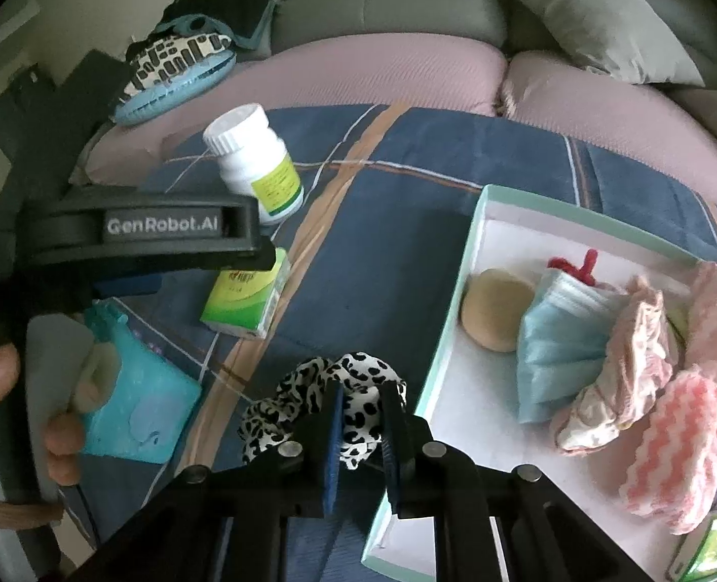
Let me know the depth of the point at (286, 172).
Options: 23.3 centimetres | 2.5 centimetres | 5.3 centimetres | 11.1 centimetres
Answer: 23.3 centimetres
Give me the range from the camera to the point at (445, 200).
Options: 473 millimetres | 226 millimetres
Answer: 226 millimetres
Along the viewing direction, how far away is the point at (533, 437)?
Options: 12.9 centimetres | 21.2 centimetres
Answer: 12.9 centimetres
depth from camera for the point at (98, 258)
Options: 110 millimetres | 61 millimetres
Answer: 61 millimetres
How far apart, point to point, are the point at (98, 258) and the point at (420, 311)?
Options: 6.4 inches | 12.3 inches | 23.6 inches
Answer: 6.4 inches
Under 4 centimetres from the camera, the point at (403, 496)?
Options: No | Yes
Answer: No
